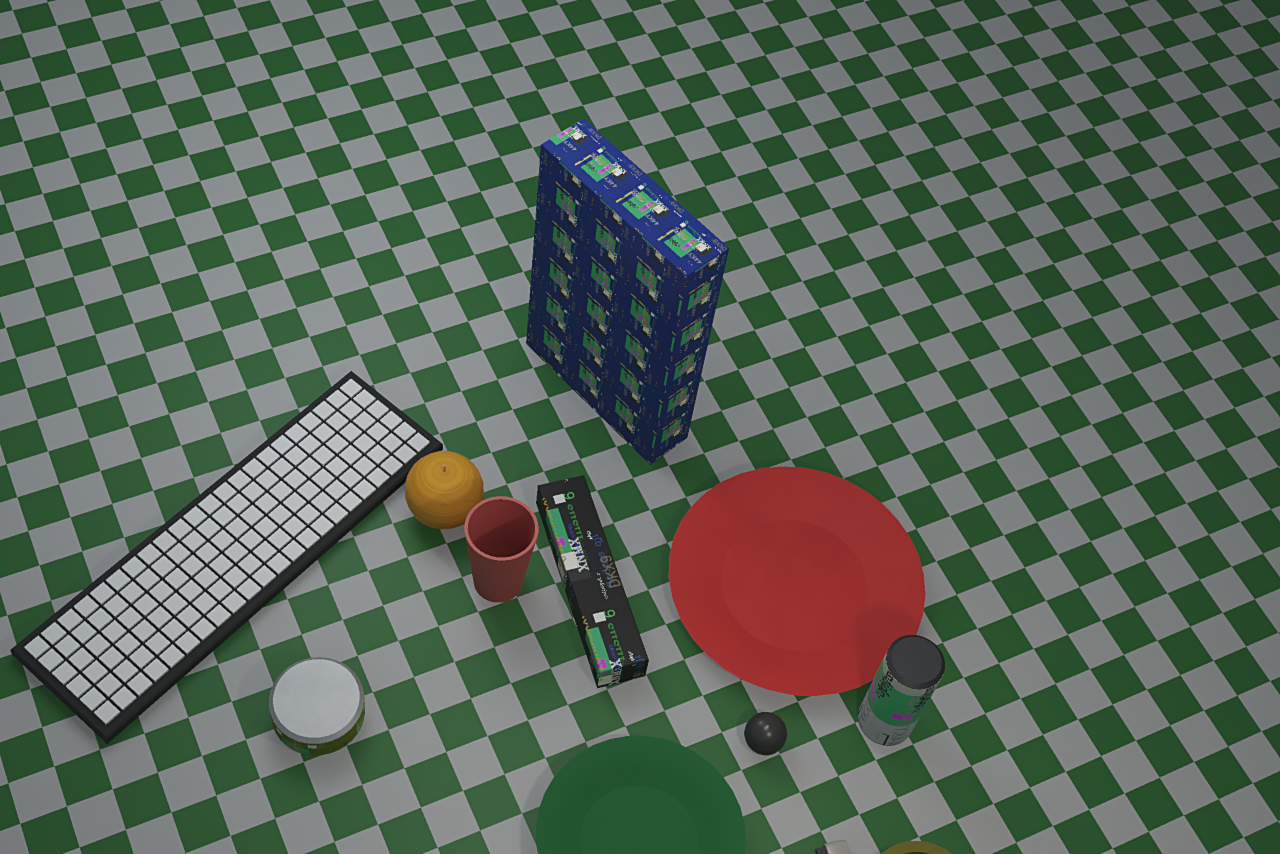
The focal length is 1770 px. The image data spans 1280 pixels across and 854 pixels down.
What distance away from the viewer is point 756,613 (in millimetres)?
1723

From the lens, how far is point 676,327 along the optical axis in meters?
1.612

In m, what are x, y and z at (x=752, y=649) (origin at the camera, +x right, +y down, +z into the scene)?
(0.108, 0.213, 1.696)

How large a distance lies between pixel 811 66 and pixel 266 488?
86.5 cm

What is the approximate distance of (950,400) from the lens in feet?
6.206

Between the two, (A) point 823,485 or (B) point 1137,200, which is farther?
(B) point 1137,200

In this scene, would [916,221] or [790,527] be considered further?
[916,221]

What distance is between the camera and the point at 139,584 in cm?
166.4

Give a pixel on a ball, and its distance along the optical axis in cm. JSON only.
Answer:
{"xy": [765, 733], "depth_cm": 161.7}

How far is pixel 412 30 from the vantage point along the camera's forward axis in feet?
6.936

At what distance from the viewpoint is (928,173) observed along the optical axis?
81.44 inches

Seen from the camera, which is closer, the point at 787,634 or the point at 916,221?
the point at 787,634

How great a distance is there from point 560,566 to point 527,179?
508mm

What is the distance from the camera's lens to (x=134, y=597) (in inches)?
65.09

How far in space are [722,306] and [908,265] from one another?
225 millimetres

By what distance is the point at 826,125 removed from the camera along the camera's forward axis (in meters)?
2.095

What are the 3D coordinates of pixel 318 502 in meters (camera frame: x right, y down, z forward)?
(-0.314, 0.074, 1.728)

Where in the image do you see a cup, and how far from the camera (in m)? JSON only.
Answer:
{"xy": [500, 538], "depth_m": 1.700}

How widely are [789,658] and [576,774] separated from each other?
0.241 meters
